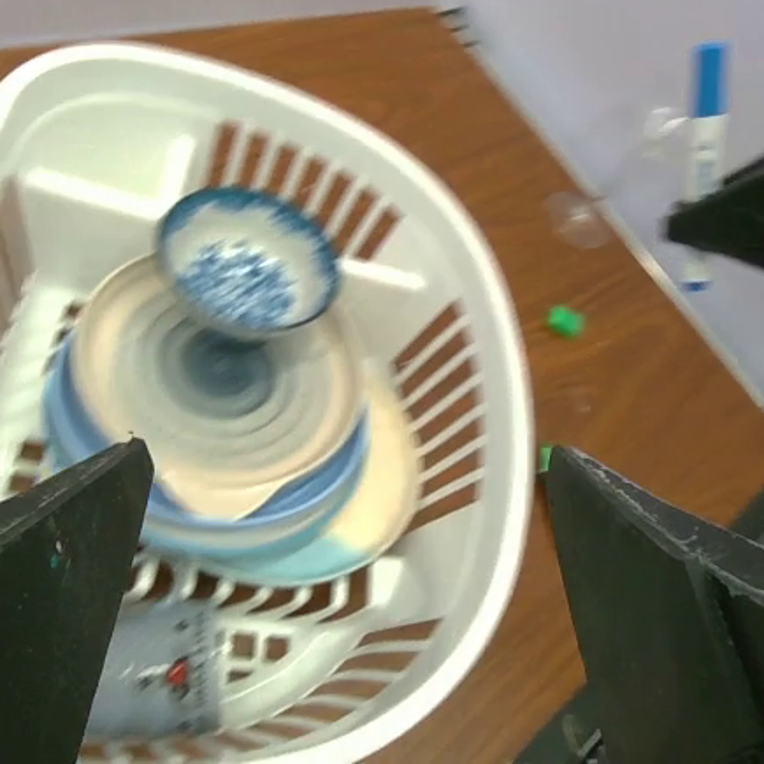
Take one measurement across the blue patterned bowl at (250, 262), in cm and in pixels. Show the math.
True size ~ 10.7 cm
Opposite edges: (213, 189), (284, 330)
Size in the image = sqrt((284 - 213)**2 + (330 - 189)**2) = 158 px
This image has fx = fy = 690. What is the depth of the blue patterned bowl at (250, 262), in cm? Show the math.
Depth = focal length * true size / size in the image = 690 * 10.7 / 158 = 46.7 cm
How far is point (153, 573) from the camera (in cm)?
39.3
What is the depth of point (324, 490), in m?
0.414
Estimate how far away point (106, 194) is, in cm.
43.8
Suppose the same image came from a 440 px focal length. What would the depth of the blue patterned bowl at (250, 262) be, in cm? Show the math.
Depth = focal length * true size / size in the image = 440 * 10.7 / 158 = 29.8 cm
